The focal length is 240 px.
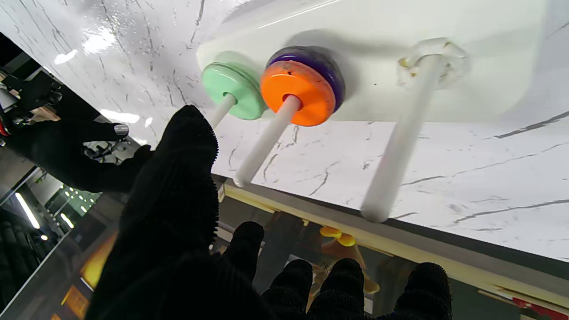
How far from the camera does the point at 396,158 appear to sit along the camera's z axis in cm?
9.3

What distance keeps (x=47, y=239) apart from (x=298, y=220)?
557.2 centimetres

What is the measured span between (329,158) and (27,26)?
0.596 meters

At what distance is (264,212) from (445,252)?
0.477 meters

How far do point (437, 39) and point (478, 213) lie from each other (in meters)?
0.213

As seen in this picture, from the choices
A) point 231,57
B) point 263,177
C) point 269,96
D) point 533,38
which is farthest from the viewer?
point 263,177

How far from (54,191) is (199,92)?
5.686 metres

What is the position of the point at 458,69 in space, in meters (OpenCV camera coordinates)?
(0.084, -0.045, 0.110)

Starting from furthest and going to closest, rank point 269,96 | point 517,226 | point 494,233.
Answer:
1. point 494,233
2. point 517,226
3. point 269,96

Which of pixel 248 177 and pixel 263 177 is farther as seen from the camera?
pixel 263 177

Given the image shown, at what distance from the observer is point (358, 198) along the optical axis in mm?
345

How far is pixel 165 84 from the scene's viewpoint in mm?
356

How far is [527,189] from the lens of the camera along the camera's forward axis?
0.618ft

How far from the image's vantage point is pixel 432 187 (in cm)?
24.5

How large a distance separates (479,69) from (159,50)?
30.8 centimetres

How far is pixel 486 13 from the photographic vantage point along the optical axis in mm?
91

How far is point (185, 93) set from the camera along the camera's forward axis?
350mm

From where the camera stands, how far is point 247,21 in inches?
6.19

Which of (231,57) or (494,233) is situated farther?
(494,233)

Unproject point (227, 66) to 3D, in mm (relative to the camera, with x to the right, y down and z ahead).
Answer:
(-37, -79, 191)

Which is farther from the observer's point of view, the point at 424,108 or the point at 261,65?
the point at 261,65

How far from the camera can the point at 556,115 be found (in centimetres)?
13.8

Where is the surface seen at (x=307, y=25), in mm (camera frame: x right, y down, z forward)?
(18, -77, 131)
